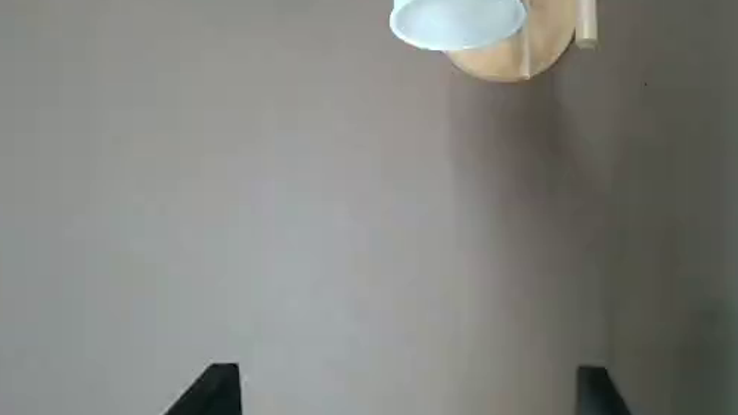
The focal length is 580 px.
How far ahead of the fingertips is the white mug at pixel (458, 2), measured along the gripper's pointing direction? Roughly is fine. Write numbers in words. twenty-five centimetres
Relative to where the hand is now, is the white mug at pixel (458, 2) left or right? right
